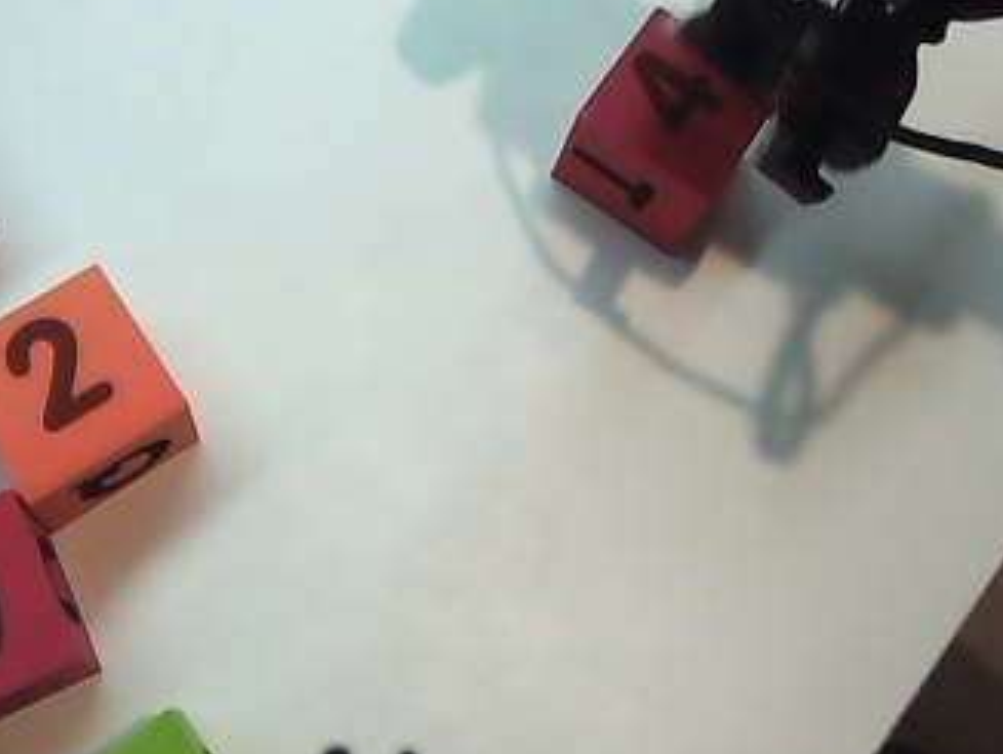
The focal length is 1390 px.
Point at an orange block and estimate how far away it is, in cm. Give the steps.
Location: (63, 383)
Endpoints: (15, 310), (125, 485)
Apparent size = √((125 - 15)² + (485 - 310)²) = 207 px
Physical size ≈ 6.1 cm
Depth = focal length × physical size / apparent size = 1390 × 6.1 / 207 = 41.0 cm
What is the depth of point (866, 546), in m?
0.461
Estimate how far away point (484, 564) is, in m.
0.442
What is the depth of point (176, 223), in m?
0.464
